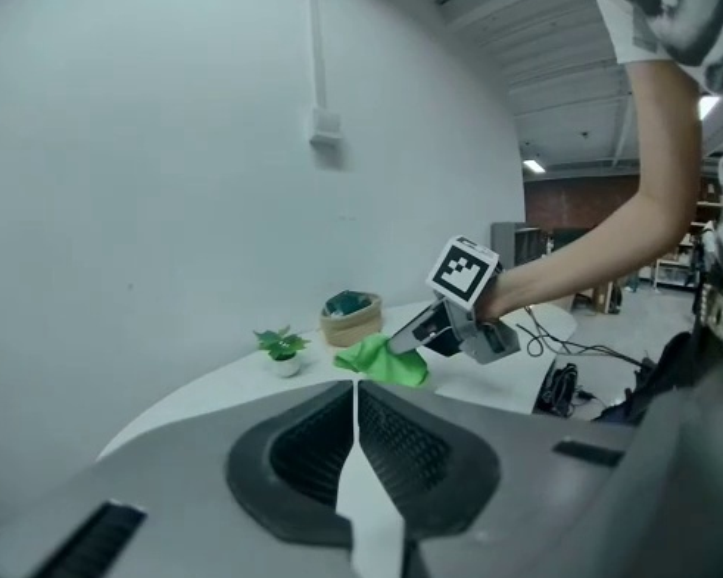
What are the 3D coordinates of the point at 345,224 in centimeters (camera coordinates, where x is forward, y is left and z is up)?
(64.7, 4.8, 19.5)

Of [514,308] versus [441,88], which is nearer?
[514,308]

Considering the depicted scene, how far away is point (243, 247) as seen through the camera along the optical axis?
49.3cm

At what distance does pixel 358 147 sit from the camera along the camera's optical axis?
62.2 centimetres

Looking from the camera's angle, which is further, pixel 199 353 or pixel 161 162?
pixel 199 353

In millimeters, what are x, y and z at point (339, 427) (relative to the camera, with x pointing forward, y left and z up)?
(89, 9, -60)

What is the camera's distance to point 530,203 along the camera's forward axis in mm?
3805

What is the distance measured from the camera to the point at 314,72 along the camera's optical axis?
0.477 metres

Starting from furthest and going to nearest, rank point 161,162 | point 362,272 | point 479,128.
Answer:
point 479,128
point 362,272
point 161,162

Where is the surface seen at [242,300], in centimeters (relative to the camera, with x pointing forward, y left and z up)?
(51.3, 29.7, -3.3)

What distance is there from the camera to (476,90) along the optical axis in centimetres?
100.8

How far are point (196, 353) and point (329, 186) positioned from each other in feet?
1.878

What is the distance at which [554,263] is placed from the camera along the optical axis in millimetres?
228

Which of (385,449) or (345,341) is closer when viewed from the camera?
(385,449)

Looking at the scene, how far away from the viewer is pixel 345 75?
536mm

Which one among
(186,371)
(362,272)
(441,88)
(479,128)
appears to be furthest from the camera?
(479,128)

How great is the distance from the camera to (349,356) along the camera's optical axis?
334 millimetres

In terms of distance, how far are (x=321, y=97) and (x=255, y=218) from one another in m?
0.416

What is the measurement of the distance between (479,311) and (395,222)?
562 millimetres

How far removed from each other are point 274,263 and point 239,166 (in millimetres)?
261

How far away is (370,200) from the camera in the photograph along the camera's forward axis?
68.6 cm

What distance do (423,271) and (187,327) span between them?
82.1 centimetres

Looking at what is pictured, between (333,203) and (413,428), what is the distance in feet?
2.058
